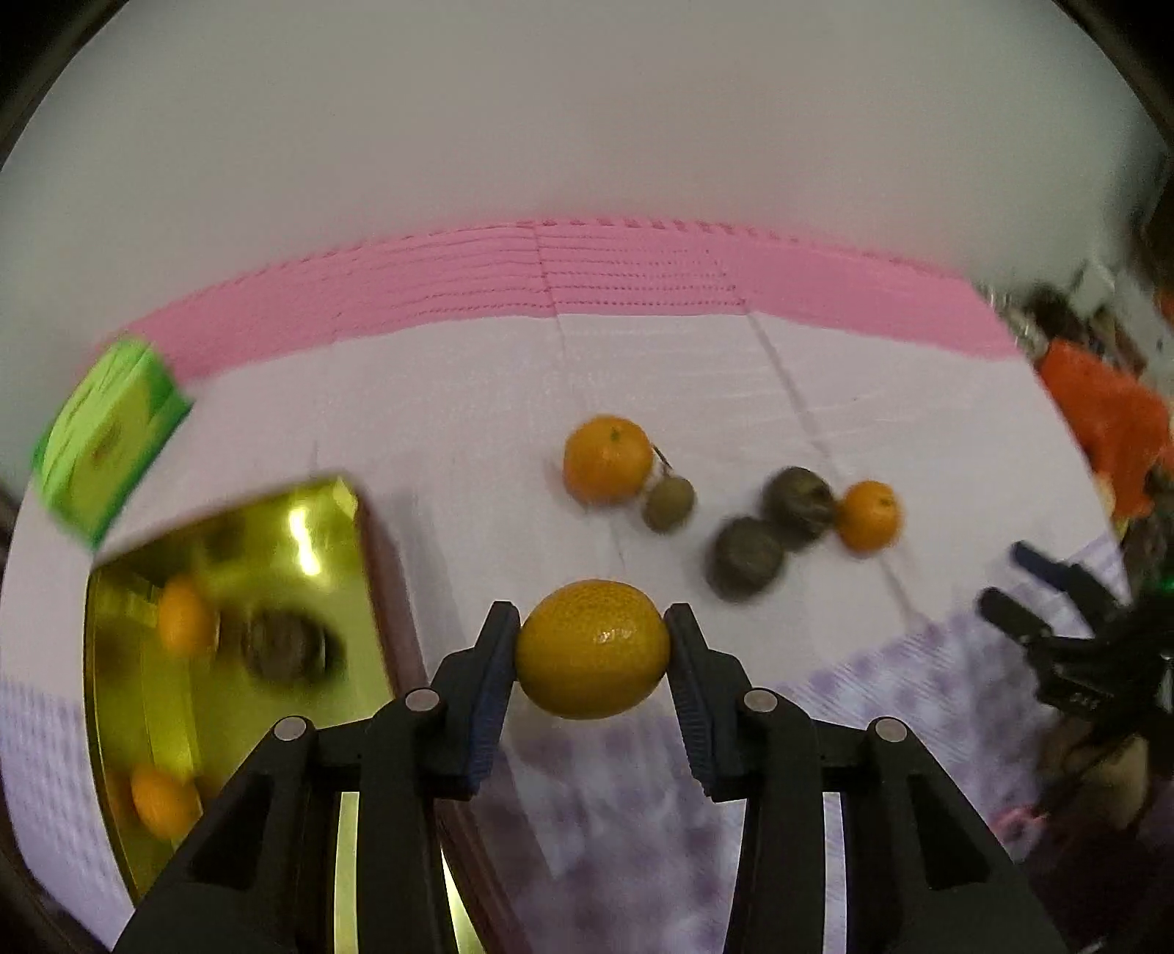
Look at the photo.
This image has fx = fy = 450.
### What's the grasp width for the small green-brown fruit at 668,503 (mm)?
Around 30 millimeters

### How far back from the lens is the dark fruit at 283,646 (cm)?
Around 15.6 centimeters

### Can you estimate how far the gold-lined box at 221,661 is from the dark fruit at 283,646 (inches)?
Around 2.5 inches

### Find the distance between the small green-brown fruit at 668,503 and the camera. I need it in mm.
Around 218 millimeters

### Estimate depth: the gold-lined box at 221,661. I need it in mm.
Around 167 millimeters

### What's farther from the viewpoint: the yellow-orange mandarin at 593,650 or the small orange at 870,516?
The small orange

